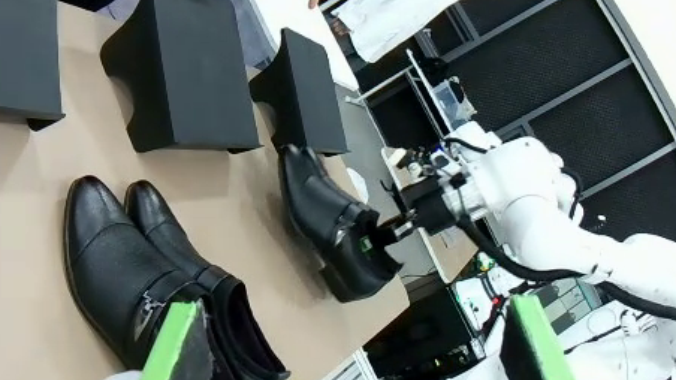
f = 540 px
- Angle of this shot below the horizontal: 20°
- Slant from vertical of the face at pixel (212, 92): 78°
